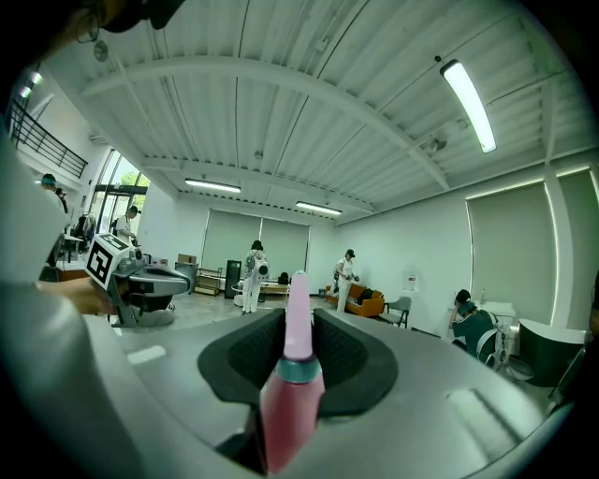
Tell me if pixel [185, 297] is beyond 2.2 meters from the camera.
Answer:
yes
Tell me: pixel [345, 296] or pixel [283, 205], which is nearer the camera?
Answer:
pixel [345, 296]
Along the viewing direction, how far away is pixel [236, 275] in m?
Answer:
3.9
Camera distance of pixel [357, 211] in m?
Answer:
4.4
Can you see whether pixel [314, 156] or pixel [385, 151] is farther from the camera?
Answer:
pixel [314, 156]
